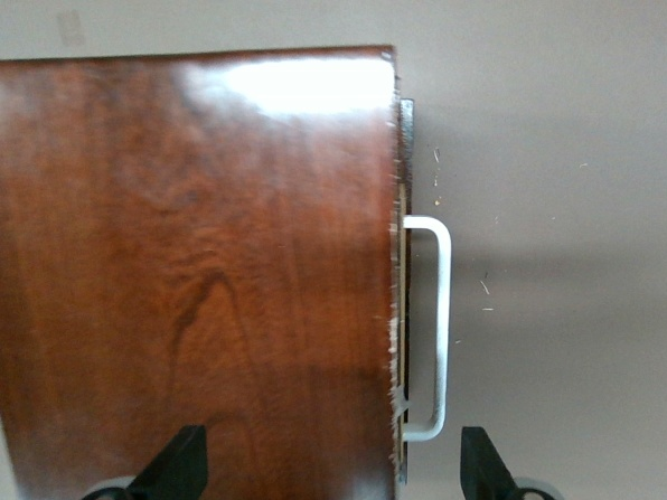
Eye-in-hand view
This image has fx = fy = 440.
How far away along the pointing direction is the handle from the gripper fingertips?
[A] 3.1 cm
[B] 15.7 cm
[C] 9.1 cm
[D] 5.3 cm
B
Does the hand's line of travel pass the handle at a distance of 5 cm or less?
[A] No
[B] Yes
A
